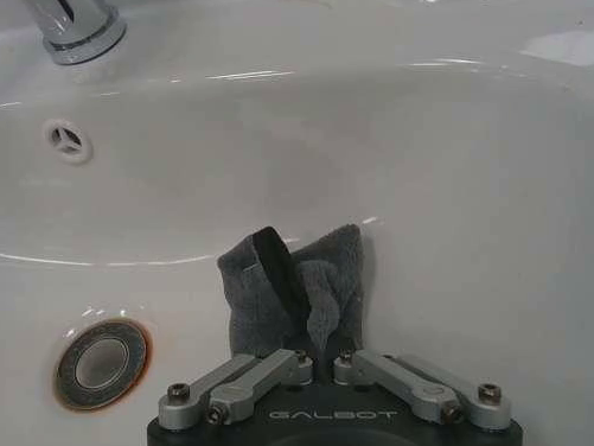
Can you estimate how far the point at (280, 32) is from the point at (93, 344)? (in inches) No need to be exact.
9 in
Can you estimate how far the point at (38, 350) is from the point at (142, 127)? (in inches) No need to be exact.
7 in
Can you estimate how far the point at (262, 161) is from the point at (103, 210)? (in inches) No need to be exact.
4 in
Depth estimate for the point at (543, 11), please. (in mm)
197 mm
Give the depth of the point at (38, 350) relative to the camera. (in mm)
293 mm
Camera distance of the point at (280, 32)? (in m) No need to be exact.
0.23 m
